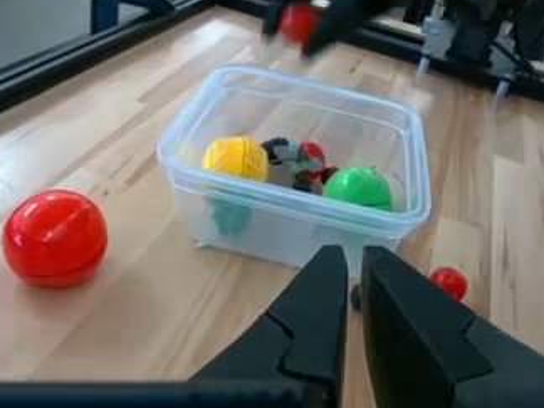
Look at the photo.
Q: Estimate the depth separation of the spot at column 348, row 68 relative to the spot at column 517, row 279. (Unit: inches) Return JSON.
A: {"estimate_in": 11.3}
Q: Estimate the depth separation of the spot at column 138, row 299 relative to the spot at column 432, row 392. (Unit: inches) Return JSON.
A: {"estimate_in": 10.1}
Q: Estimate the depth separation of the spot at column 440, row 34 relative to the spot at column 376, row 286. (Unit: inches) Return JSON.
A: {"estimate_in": 24.4}
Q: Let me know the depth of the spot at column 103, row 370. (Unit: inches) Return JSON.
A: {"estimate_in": 11.0}
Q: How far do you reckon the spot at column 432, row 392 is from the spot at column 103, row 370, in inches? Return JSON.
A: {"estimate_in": 9.7}
